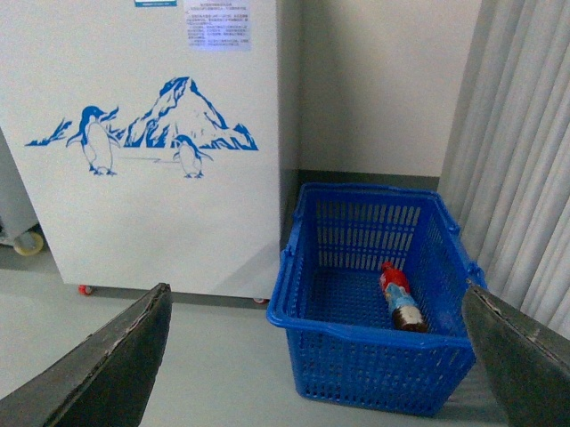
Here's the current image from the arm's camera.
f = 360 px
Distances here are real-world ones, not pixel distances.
- point-to-point distance the point at (545, 278)–the point at (96, 87): 31.6 inches.
- blue crate (x, y): (357, 373)
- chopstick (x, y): No chopstick in view.
